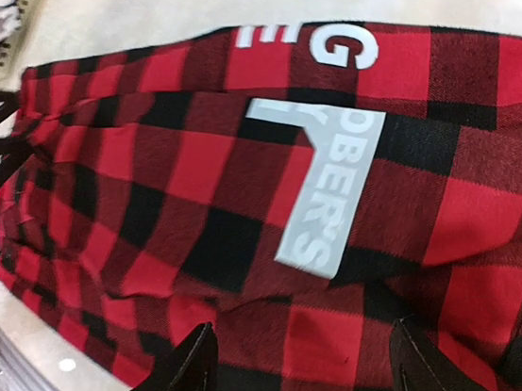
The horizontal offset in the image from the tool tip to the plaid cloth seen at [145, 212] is 94mm left.
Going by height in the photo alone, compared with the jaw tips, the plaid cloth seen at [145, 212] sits higher.
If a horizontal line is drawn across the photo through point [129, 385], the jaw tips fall above it.
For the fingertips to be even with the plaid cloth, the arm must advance 90mm.
